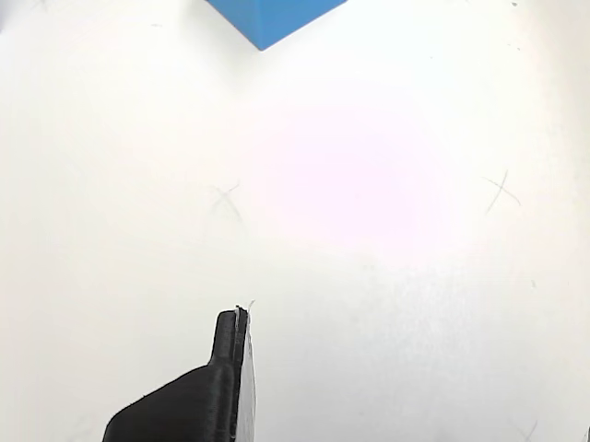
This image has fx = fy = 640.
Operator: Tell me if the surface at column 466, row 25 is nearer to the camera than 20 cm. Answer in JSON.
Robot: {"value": false}
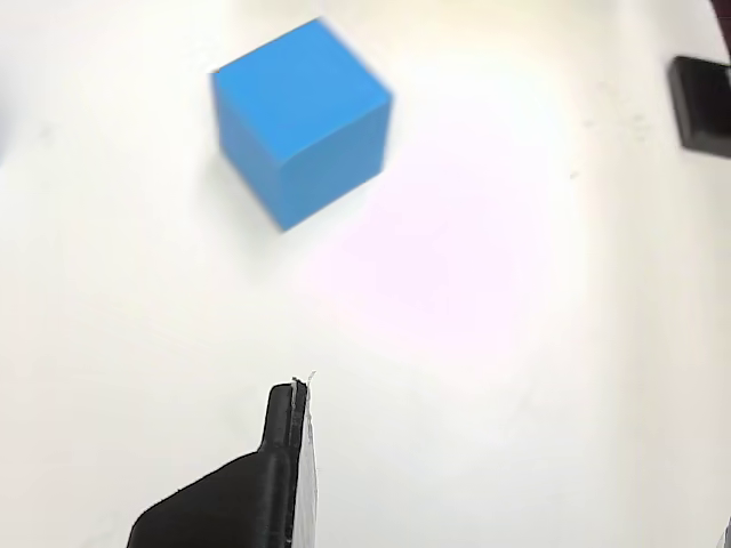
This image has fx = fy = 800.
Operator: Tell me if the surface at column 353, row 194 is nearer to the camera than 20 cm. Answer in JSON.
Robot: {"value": false}
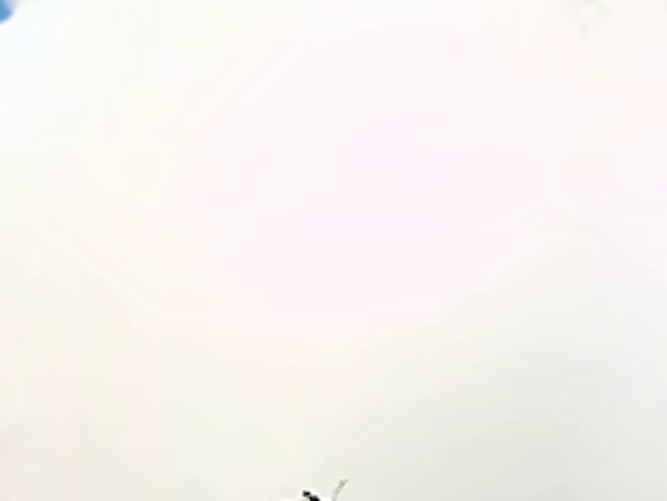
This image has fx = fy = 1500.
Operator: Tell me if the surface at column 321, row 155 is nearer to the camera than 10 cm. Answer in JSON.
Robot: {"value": false}
